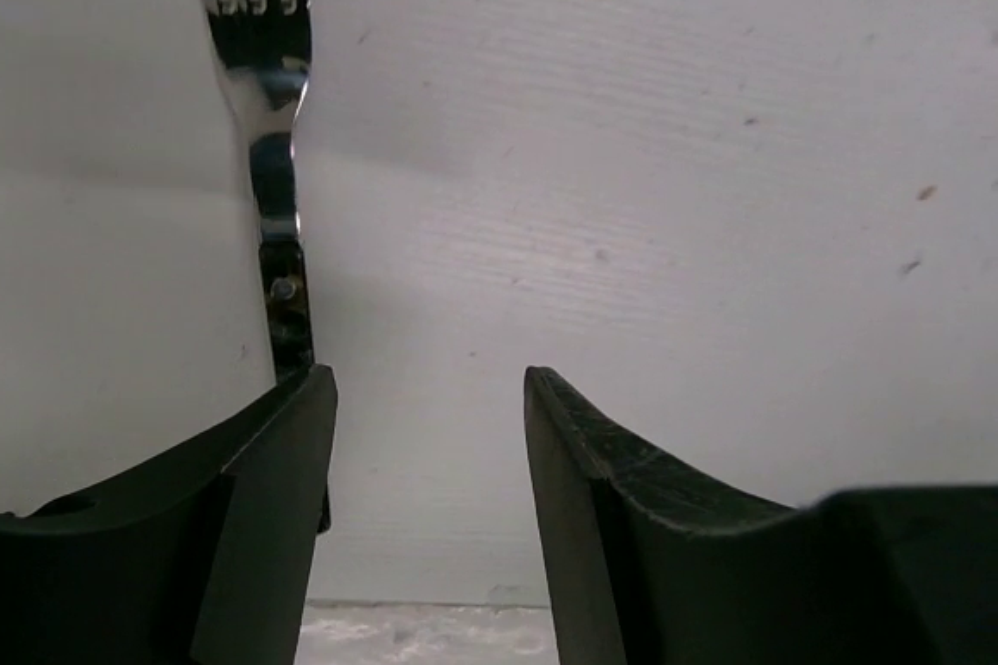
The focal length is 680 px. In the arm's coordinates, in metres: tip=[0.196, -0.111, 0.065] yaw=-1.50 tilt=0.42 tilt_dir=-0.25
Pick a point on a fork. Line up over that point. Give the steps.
Fork: pixel (261, 28)
Spot straight below the gripper: (403, 262)
Offset right in the image ≈ -0.032 m
Offset up in the image ≈ 0.066 m
Image right, in the arm's axes = (cos(yaw), sin(yaw)) = (cos(-1.50), sin(-1.50)) = (0.071, -0.997)
Image up, in the arm's axes = (-sin(yaw), cos(yaw)) = (0.997, 0.071)
Move = offset right × image right + offset up × image up = -0.032 × (0.071, -0.997) + 0.066 × (0.997, 0.071) = (0.064, 0.037) m
New position = tip + move = (0.196, -0.111) + (0.064, 0.037) = (0.260, -0.074) m
Length of the move = √(0.064² + 0.037²) = 0.074 m
Lined up before moving (within 0.02 m)? 0.074 ≥ 0.02, so no
